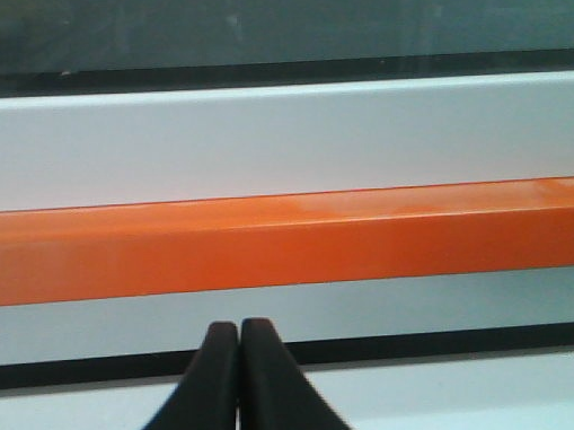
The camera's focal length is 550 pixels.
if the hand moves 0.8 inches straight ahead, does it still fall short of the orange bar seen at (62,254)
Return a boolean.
True

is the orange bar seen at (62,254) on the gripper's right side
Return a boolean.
False

